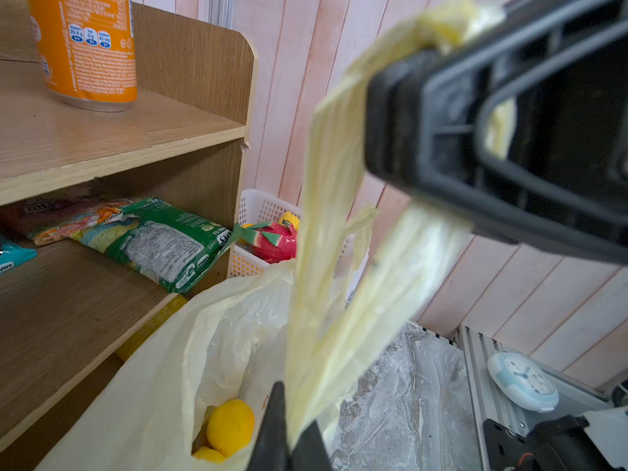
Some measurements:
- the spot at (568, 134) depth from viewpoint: 72 millimeters
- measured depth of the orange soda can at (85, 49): 178 millimeters
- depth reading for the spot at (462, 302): 643 millimeters
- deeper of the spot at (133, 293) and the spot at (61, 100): the spot at (133, 293)
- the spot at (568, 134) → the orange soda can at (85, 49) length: 273 millimeters
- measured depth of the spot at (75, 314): 216 millimeters
